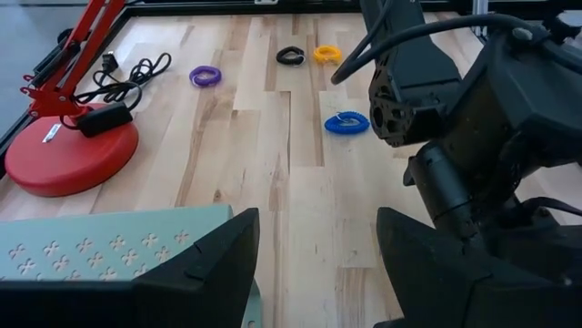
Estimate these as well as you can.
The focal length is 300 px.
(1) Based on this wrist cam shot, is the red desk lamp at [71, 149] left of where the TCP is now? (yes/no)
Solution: yes
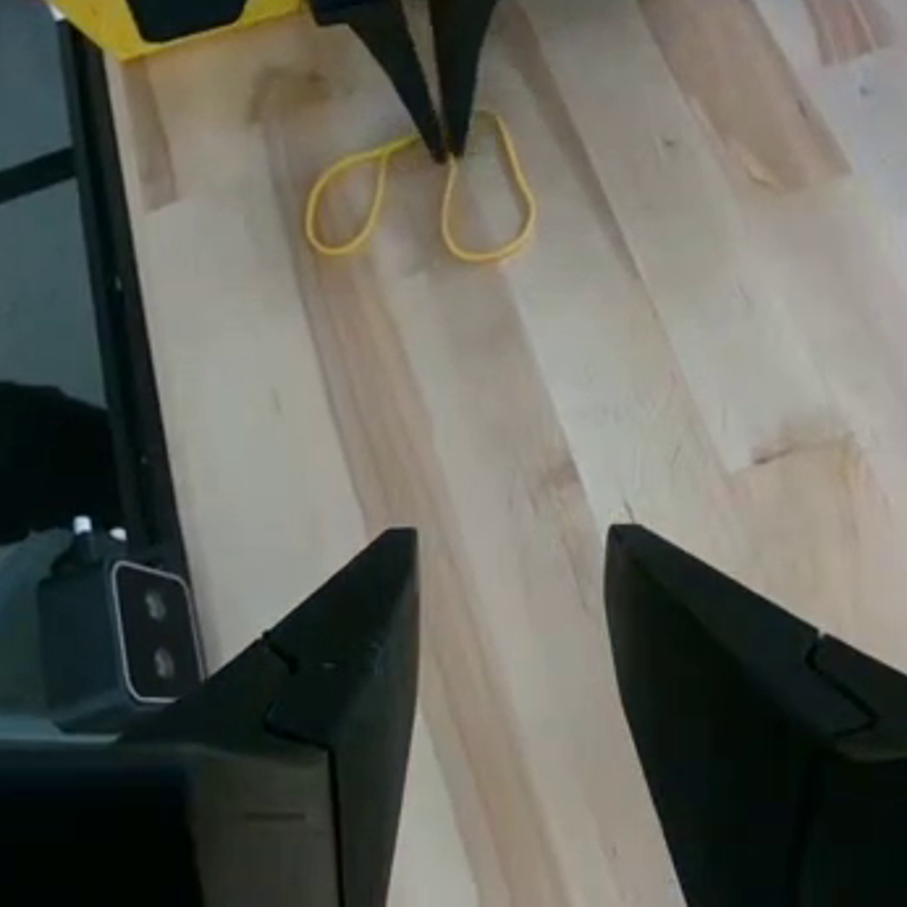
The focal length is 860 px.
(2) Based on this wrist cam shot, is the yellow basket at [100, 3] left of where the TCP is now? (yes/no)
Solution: yes
